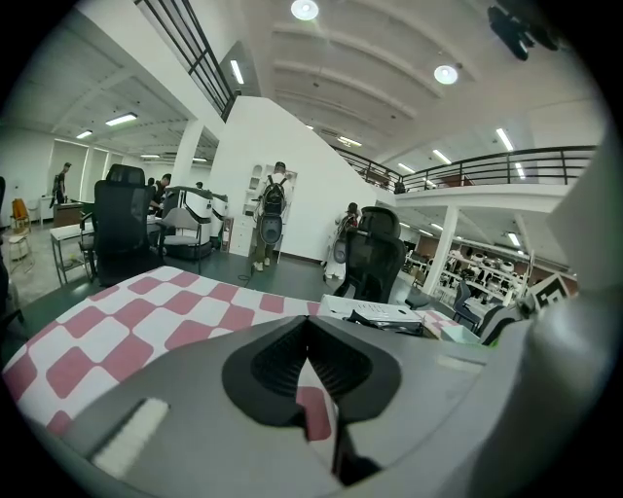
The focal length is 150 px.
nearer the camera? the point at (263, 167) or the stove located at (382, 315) Pretty sure it's the stove located at (382, 315).
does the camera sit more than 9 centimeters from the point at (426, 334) Yes
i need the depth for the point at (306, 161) Depth: 294 centimeters.
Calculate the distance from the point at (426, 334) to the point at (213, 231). I'd say 303 centimeters.
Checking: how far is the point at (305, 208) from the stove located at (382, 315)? I get 304 centimeters.
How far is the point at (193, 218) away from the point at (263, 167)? That's roughly 172 centimeters.
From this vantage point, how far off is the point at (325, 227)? I'd estimate 334 centimeters.
